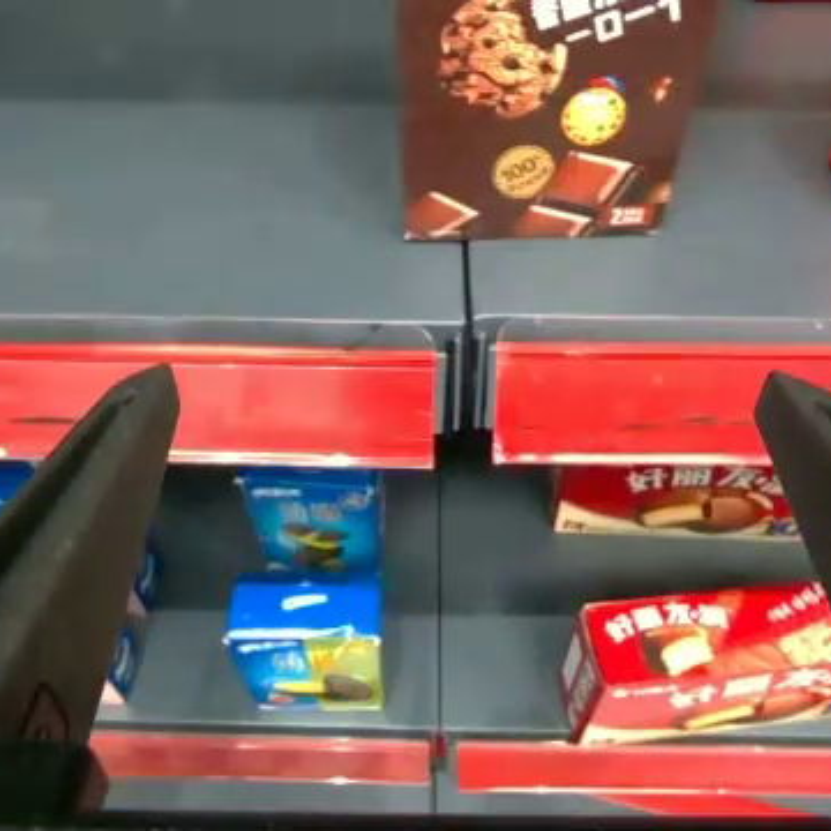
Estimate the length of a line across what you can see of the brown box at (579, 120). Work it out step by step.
Real size ≈ 8.6 cm
Edge pixels: (405, 120), (686, 120)
Apparent size = 686 - 405 = 281 px
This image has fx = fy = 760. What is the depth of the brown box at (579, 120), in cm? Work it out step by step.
Distance from the camera = focal length × real size / apparent size = 760 × 8.6 / 281 = 23.3 cm
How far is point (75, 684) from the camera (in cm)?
8.5
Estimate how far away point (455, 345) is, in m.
0.24
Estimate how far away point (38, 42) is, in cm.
36.9
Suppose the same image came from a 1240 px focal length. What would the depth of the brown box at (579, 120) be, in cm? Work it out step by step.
Distance from the camera = focal length × real size / apparent size = 1240 × 8.6 / 281 = 38.0 cm
